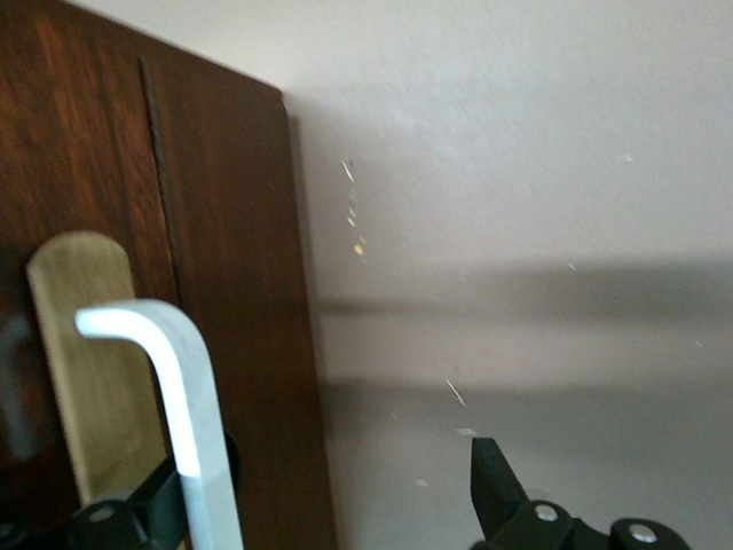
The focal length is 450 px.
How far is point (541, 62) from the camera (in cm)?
21.2
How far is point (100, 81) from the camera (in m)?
0.135
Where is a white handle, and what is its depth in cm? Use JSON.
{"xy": [156, 325], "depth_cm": 11.6}
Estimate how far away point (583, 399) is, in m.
0.237
